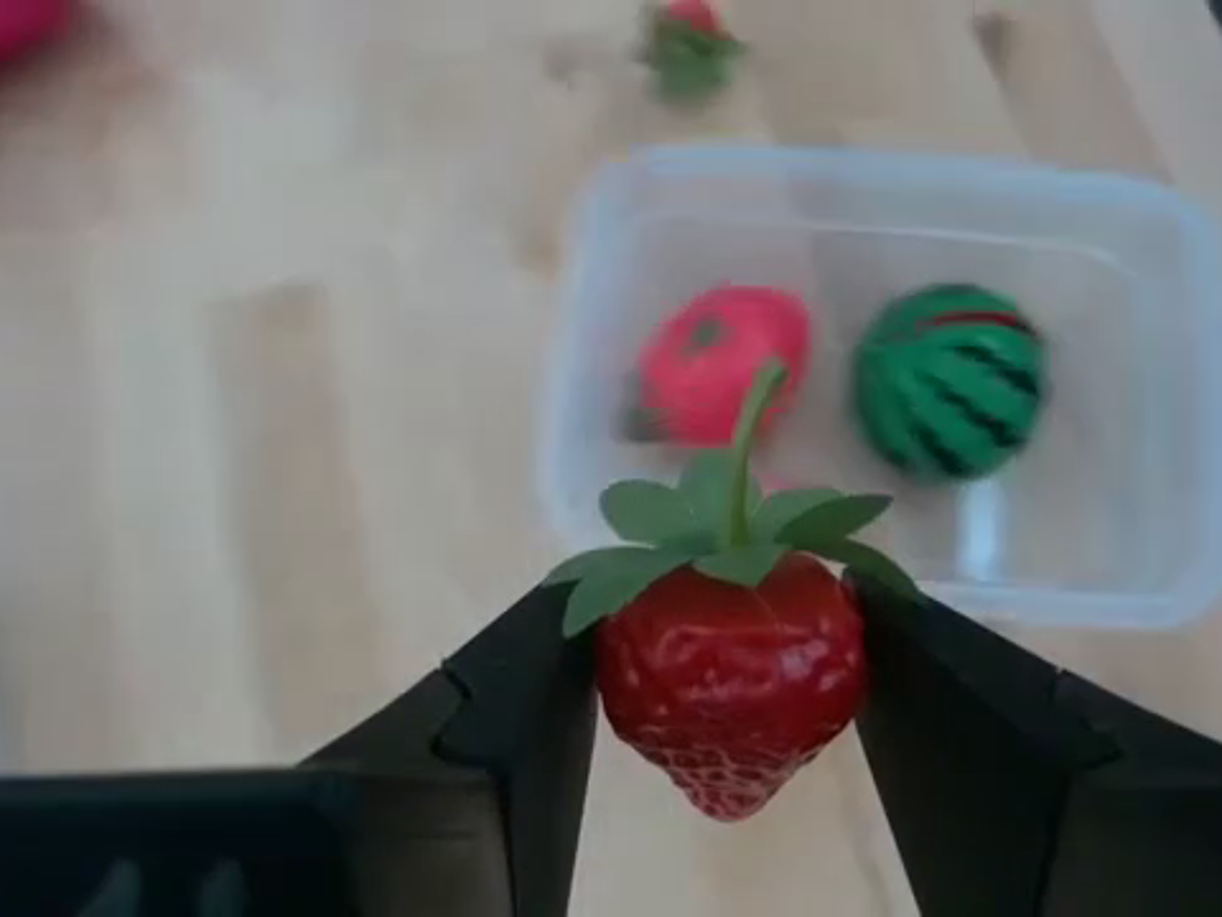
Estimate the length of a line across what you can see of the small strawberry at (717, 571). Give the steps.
True size ≈ 3.9 cm
Edges: (644, 482), (844, 726)
Size in the image = √((844 - 644)² + (726 - 482)²) = 315 px
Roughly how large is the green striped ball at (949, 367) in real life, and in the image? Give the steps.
True size ≈ 6.0 cm
Edges: (949, 286), (949, 480)
Size in the image = 480 - 286 = 194 px
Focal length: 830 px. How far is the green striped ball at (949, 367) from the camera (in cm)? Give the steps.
Distance = focal length · true size / size in the image = 830 · 6.0 / 194 = 25.7 cm
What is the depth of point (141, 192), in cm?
34.4
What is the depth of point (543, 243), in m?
0.325
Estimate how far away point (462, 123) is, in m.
0.342
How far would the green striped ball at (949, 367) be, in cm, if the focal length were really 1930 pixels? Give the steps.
Distance = focal length · true size / size in the image = 1930 · 6.0 / 194 = 59.7 cm
